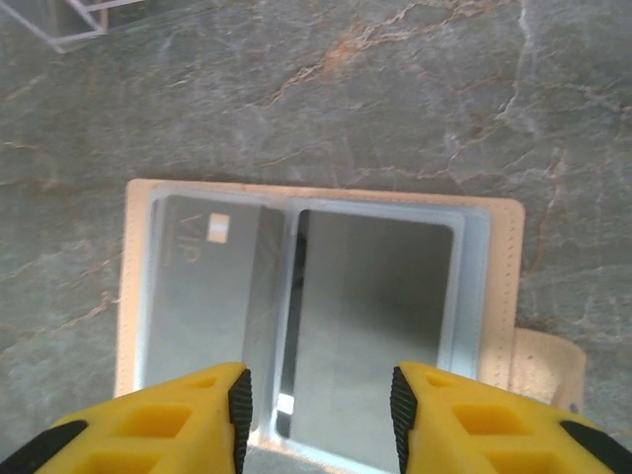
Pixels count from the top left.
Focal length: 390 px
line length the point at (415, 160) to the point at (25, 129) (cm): 19.9
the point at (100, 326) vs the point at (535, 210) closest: point at (535, 210)
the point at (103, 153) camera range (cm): 18.2
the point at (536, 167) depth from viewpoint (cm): 12.4
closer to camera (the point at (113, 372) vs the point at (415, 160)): point at (415, 160)
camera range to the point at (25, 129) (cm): 19.8
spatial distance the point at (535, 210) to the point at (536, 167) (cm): 1.4
